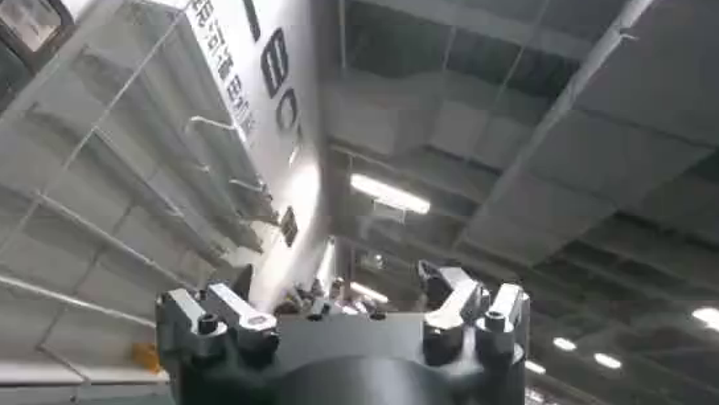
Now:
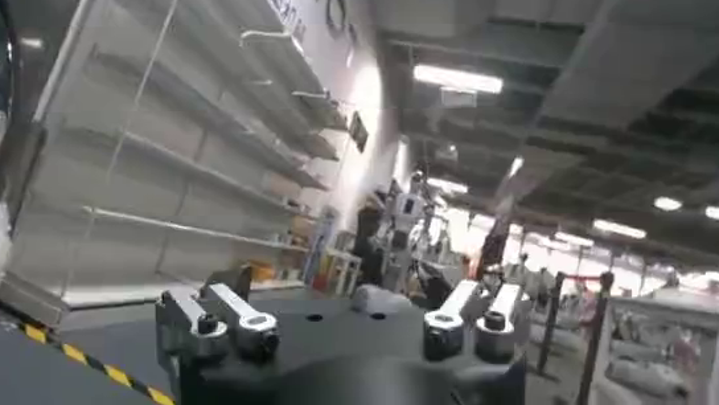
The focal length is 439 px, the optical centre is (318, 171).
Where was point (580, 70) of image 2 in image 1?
[497, 208]
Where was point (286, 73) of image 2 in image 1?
[226, 161]
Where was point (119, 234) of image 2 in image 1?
[5, 301]
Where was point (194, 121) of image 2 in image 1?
[122, 193]
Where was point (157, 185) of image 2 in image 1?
[64, 253]
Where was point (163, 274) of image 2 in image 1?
[46, 352]
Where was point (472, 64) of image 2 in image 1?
[405, 183]
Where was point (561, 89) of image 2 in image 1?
[479, 221]
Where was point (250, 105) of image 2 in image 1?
[184, 186]
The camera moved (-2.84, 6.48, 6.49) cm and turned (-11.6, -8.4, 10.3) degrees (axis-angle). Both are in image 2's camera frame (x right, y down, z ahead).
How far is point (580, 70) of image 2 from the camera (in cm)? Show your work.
Match in image 1: (497, 208)
Lens distortion: small
Corrected for the turn = (497, 208) rotated by (11.6, 8.4, -10.3) degrees = (576, 77)
Parallax in y = 77 - 70 = 7 px, too small to triangulate
Depth by eye ≈ 464.0 cm
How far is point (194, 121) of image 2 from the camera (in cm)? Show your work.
Match in image 1: (122, 193)
Lens distortion: small
Corrected for the turn = (122, 193) rotated by (11.6, 8.4, -10.3) degrees = (193, 133)
Parallax in y = 133 - 121 = 12 px
Pixels from centre = 133 - 171 = -38 px
Depth = (focal length × move down - pixels from centre × move ahead) / parallax = (439 × 6.48 - (-38) × 6.49) / 12 = (2844.72 - (-246.62)) / 12 = 3091.34 / 12 = 257.6 cm
